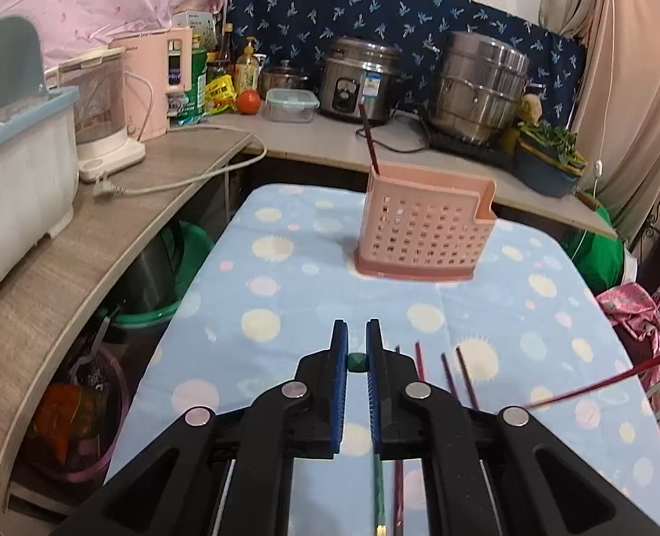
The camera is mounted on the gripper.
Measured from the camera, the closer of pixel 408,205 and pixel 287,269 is pixel 408,205.
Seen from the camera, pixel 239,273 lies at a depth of 41.5 cm.
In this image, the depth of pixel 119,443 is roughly 21.7 cm.
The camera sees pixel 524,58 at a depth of 60.6 cm.
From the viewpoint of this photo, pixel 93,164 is 40.9 cm away.
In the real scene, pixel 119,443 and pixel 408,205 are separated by 41.7 cm, point to point.
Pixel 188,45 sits 50.4 cm from the camera.
